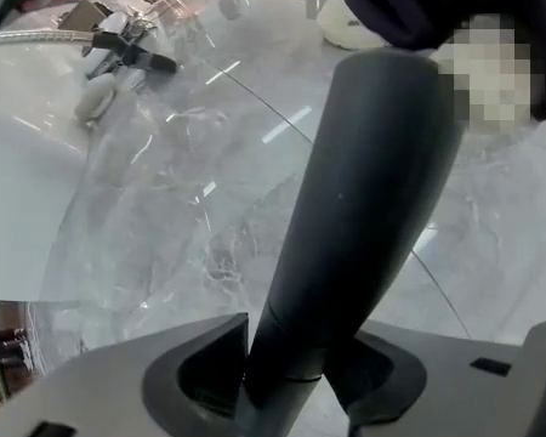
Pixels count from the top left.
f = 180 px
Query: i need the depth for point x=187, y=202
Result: 23.2 cm
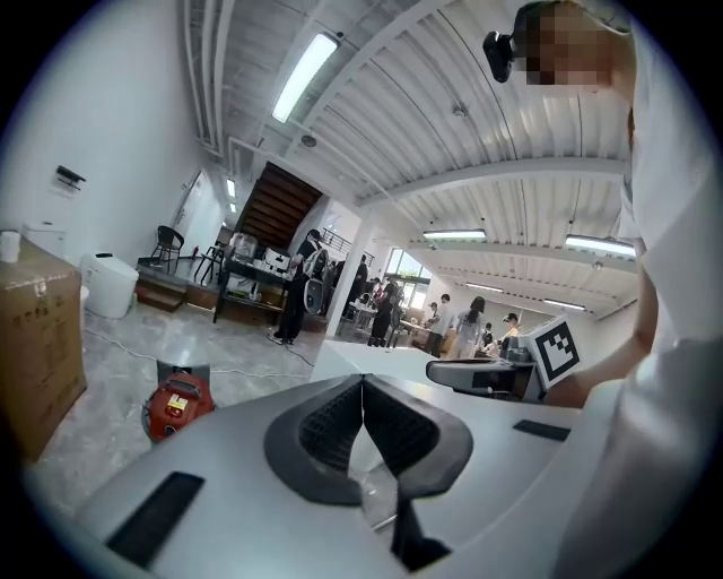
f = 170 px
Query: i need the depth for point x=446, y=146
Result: 147.3 cm
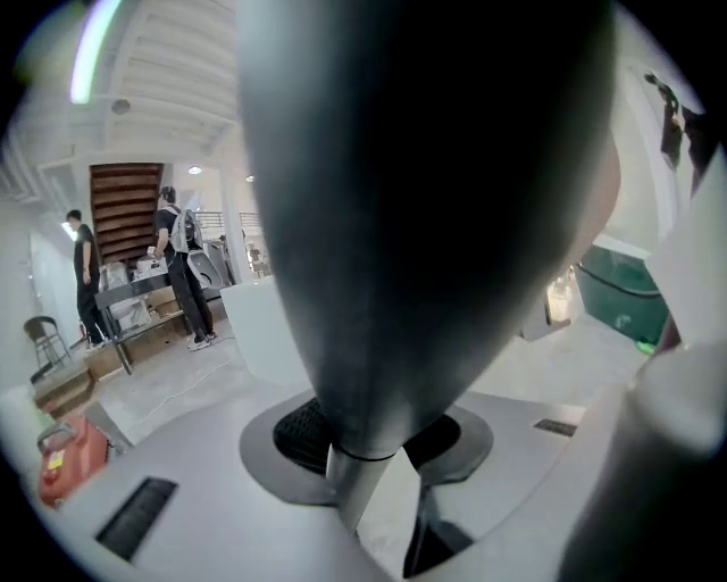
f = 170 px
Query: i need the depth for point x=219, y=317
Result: 221.1 cm
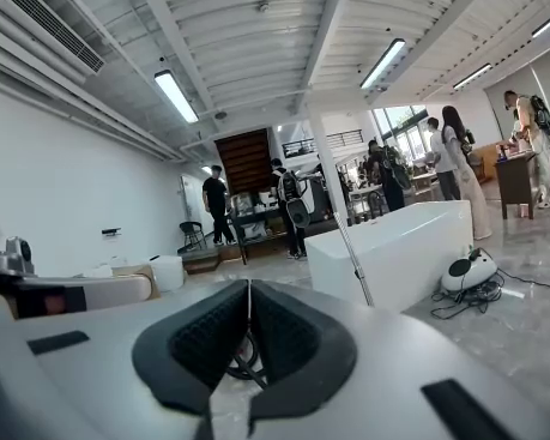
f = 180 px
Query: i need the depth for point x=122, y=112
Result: 189.0 cm
